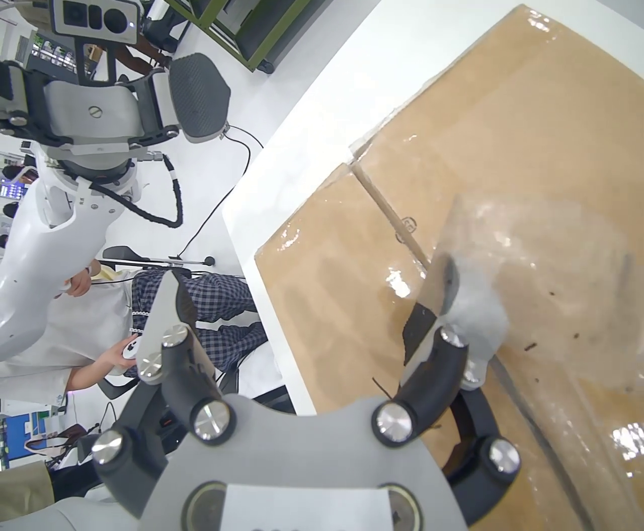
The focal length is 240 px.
Please report the distance between the lens and the spot at (x=432, y=145). (in metres) Reply in plain English.
It's 0.127 m away.
If I'm looking through this camera, how far away is the spot at (x=384, y=45), in metres? Reply in plain English.
Roughly 0.319 m.
Which has more distance from the camera: the spot at (x=187, y=240) or the spot at (x=75, y=42)? Reply in plain English.
Probably the spot at (x=187, y=240).
Which object, the spot at (x=405, y=280) or the spot at (x=73, y=258), has more distance to the camera? Reply in plain English.
The spot at (x=73, y=258) is deeper.
Guess how far the spot at (x=118, y=336) is from the lens. (in metres) Reply in plain English.
About 0.784 m.
need distance the spot at (x=432, y=145) to the spot at (x=73, y=258)
(in metres) Reply in plain English.
approx 0.425 m
Quick check: how far is the spot at (x=187, y=240) from the spot at (x=75, y=42), in metres? Reply in plain English.
Estimated: 1.717 m.
